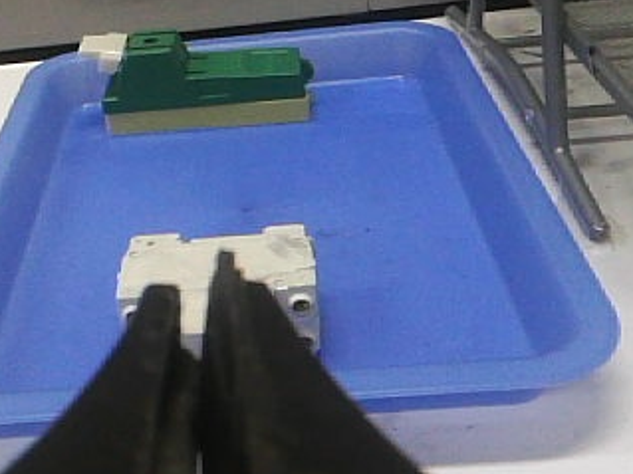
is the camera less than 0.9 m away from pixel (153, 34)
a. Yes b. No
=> a.
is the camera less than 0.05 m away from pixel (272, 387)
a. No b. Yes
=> a.
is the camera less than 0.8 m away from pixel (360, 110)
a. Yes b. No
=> a.
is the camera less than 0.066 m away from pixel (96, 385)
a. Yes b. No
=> b.
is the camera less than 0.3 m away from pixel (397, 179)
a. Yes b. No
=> b.
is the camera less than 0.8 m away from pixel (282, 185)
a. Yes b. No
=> a.
